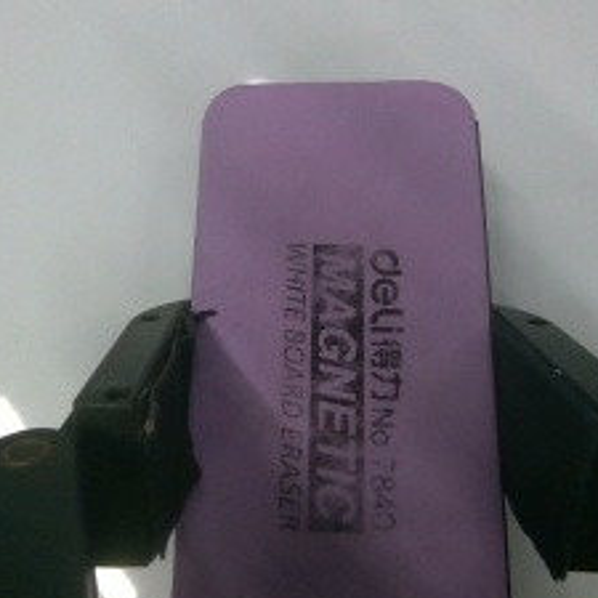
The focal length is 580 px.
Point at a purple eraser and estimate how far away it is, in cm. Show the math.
Pixel: (344, 532)
Endpoints: (195, 360), (490, 360)
Span in pixels = 490 − 195 = 295 px
True span ≈ 4.2 cm
Depth = focal length × true span ÷ span in pixels = 580 × 4.2 ÷ 295 = 8.3 cm
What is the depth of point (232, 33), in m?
0.143
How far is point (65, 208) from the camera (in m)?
0.133
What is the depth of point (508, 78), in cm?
13.6
